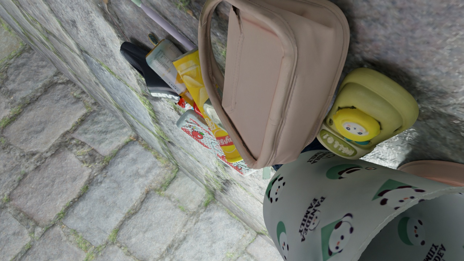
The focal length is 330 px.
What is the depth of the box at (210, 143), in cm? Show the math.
Edges: (184, 102), (254, 171)
Physical span parallel to the image plane ~ 20.4 cm
Span in pixels = sqrt((254 - 184)**2 + (171 - 102)**2) = 98 px
Depth = focal length * physical span / span in pixels = 330 * 20.4 / 98 = 68.7 cm
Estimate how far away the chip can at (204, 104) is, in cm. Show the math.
Edges: (187, 52), (232, 162)
Physical span parallel to the image plane ~ 21.7 cm
Span in pixels = sqrt((232 - 187)**2 + (162 - 52)**2) = 119 px
Depth = focal length * physical span / span in pixels = 330 * 21.7 / 119 = 60.2 cm
